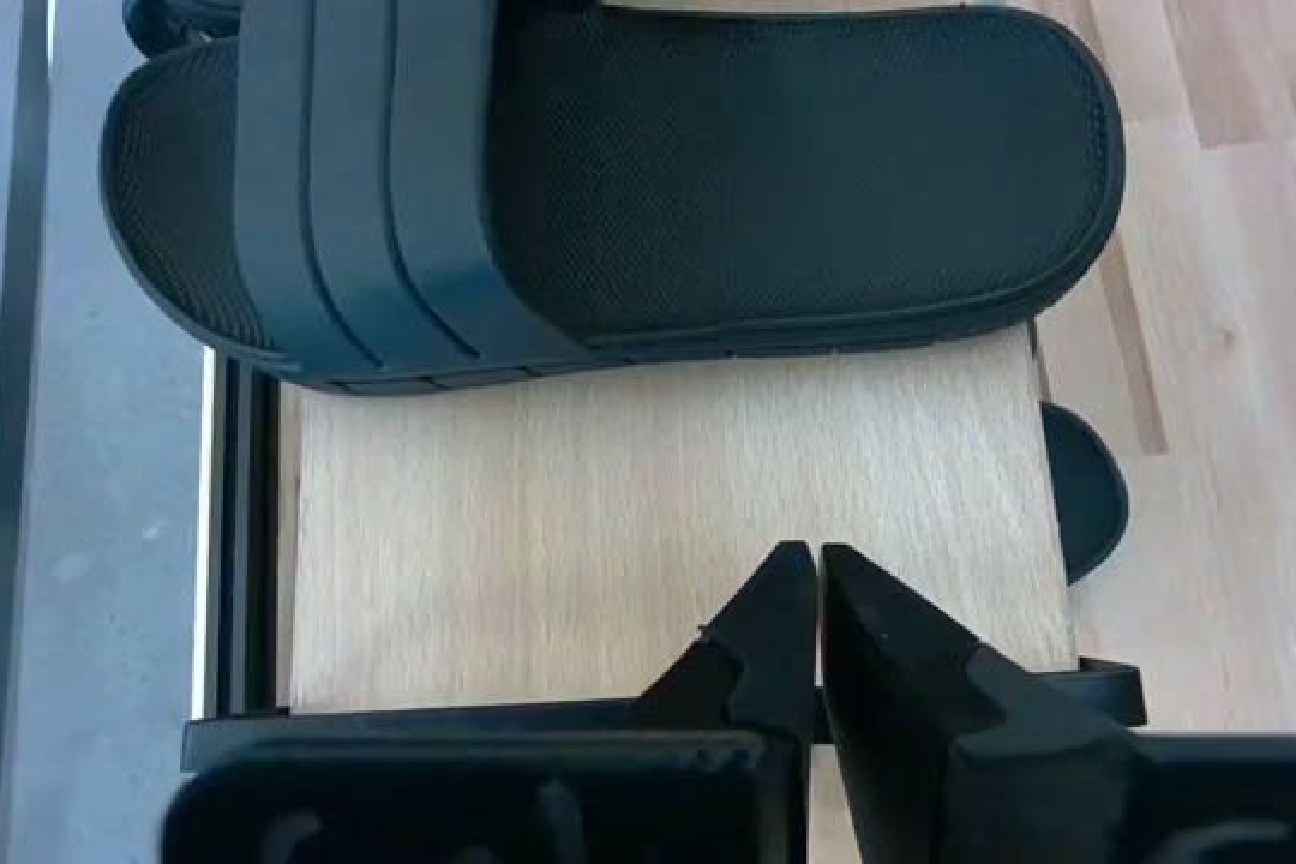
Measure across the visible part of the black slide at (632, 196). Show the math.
Actual size ≈ 24.1 cm
Endpoints: (104, 196), (1119, 196)
Size in the image = 1119 − 104 = 1015 px
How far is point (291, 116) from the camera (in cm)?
16.7
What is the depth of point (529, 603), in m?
0.202
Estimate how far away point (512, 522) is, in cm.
20.6
